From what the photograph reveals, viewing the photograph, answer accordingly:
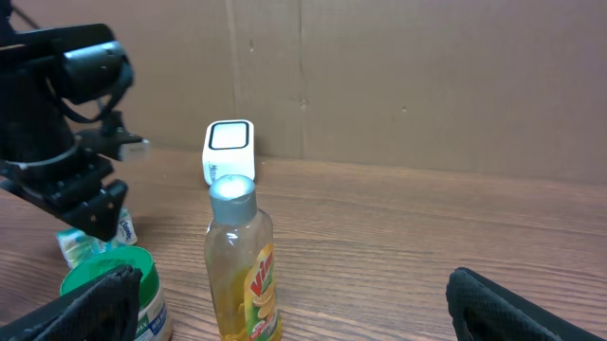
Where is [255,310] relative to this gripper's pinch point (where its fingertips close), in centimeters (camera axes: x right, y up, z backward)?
(-3.4, -7.3, -13.9)

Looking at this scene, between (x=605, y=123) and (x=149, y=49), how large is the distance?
0.85 meters

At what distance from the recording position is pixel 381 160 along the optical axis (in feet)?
2.03

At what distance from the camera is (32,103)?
0.26m

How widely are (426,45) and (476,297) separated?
20.57 inches

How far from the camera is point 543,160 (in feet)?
1.77

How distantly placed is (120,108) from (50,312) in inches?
31.81

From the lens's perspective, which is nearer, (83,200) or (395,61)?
(83,200)

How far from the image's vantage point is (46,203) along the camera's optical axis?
0.957 feet

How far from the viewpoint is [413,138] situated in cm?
58.4

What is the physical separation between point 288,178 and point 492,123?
375 mm

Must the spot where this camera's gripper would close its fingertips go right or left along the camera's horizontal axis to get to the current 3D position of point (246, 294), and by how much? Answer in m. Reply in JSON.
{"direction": "left", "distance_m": 0.040}

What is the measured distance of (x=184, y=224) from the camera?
44.9 cm

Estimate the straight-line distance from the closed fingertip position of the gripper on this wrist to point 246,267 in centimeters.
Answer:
13.1

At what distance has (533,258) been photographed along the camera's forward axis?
370mm

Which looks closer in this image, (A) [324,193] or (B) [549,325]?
(B) [549,325]

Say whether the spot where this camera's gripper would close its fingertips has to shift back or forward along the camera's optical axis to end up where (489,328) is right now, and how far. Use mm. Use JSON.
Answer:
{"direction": "back", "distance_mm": 19}

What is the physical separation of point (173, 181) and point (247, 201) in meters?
0.42

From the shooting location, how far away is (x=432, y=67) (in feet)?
1.72

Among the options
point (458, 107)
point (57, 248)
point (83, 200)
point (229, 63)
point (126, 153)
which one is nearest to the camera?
point (83, 200)

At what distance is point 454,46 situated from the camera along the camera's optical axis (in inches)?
19.78

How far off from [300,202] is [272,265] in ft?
0.87

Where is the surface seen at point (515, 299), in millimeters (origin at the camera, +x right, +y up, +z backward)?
(50, -30, -71)

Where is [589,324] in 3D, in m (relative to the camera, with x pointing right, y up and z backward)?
(0.272, -0.147, -0.289)

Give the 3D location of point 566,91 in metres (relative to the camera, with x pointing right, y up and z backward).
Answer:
(0.424, 0.124, -0.486)

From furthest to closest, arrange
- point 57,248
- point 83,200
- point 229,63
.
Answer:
point 229,63 > point 57,248 > point 83,200

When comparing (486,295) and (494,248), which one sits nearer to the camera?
(486,295)
